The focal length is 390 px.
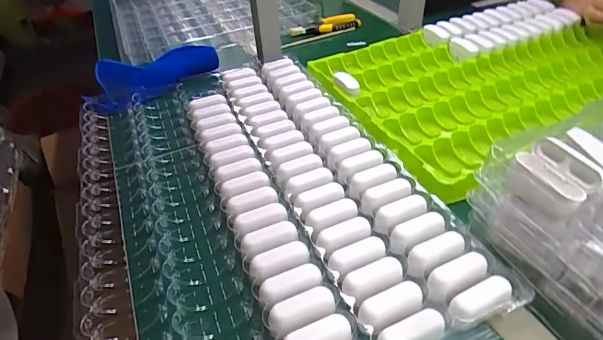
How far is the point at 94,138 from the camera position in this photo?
592 mm

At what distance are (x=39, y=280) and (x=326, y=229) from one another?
145.6 cm

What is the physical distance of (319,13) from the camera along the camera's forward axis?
889 mm

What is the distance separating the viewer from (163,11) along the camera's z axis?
1.05m

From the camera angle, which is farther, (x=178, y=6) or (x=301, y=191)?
(x=178, y=6)

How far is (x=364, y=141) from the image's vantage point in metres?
0.53

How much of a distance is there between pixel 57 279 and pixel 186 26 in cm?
110.8

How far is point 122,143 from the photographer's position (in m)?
0.58

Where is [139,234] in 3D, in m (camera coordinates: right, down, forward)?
(-0.192, 0.076, 0.457)

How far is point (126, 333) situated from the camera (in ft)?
1.19

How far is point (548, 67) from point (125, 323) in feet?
2.35

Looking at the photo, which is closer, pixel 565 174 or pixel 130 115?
pixel 565 174

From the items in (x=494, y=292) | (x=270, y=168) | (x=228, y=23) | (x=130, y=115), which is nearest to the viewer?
(x=494, y=292)

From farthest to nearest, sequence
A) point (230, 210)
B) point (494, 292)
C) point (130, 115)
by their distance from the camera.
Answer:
1. point (130, 115)
2. point (230, 210)
3. point (494, 292)

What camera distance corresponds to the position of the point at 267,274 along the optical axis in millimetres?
383

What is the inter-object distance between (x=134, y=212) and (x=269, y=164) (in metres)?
0.18

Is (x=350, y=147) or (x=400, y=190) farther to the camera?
(x=350, y=147)

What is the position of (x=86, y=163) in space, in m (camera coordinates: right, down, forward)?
(-0.294, -0.010, 0.527)

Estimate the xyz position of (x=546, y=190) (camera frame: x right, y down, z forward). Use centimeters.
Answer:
(21.1, 1.8, 33.2)

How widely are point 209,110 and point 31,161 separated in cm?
111.7

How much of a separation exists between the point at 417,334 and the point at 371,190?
17.5cm

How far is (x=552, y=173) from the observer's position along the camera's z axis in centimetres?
35.0

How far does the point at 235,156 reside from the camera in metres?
0.52
